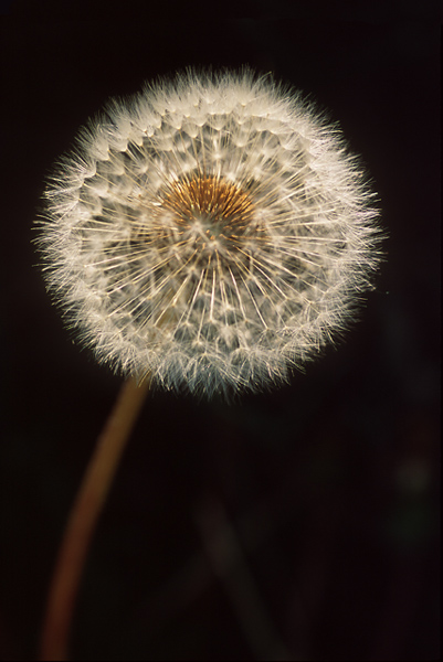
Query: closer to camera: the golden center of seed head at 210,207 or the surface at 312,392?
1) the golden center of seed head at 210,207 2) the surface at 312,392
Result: 1)
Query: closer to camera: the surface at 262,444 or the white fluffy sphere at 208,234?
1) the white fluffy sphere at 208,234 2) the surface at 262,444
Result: 1)
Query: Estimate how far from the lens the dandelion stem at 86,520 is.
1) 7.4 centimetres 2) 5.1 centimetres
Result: 1)
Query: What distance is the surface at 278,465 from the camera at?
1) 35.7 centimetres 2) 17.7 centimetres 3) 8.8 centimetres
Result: 3)
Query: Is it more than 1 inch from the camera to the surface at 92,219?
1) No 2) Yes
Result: 2)
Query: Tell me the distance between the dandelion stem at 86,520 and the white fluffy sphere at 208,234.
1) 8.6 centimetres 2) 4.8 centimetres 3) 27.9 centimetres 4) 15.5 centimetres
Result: 2)
